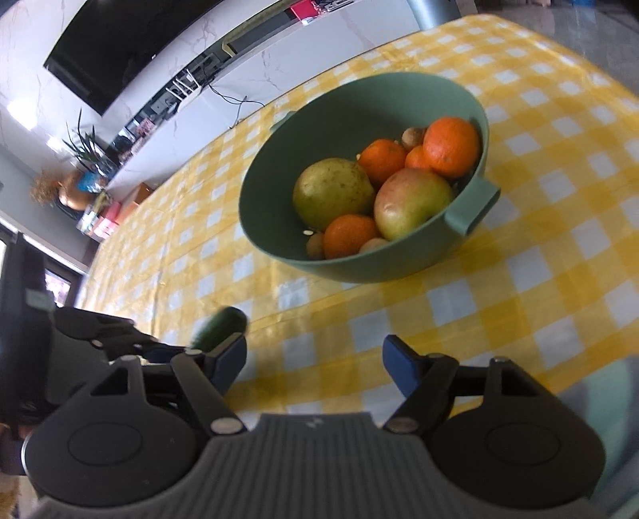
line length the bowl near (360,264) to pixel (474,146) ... 112 millimetres
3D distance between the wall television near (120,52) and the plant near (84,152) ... 888 millimetres
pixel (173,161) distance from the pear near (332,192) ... 1973 millimetres
